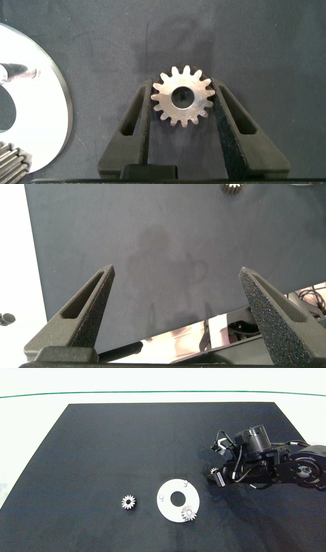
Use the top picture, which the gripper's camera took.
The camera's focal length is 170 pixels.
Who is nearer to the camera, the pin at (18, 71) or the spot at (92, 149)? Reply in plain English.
It looks like the pin at (18, 71) is nearer.
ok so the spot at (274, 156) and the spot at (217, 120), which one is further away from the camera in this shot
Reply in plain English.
My answer is the spot at (217, 120).
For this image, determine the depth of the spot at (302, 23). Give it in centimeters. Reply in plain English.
Estimated at 11.5 centimetres.
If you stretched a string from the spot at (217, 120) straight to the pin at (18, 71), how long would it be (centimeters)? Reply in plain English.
The distance is about 13.7 centimetres.
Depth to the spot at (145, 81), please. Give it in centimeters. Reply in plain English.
Around 11.8 centimetres.
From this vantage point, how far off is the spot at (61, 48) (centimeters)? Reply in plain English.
Roughly 12.9 centimetres.
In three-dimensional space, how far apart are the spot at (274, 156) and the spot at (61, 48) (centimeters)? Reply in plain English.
That's roughly 15.3 centimetres.
